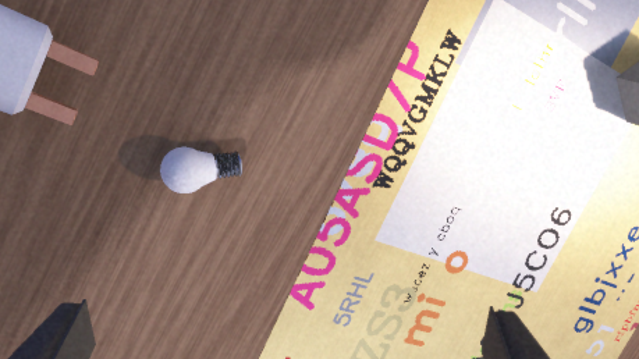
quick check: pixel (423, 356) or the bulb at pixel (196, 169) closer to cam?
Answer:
The bulb at pixel (196, 169)
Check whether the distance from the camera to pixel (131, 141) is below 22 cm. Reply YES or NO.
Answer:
NO
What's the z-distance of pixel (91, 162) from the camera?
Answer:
27.5 cm
